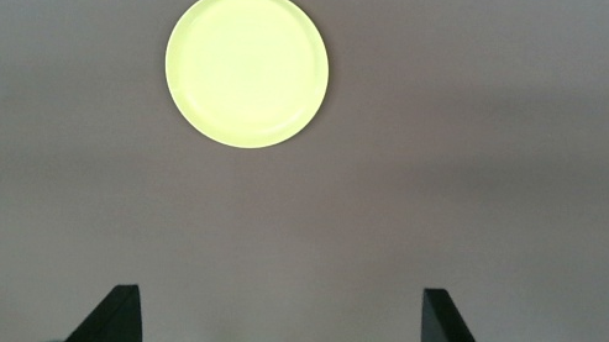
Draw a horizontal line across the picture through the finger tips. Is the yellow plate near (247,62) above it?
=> yes
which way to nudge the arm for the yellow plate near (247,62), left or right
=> left
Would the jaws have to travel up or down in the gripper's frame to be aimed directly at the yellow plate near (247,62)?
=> up
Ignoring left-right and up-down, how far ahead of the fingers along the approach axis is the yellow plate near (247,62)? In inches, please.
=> 15.8
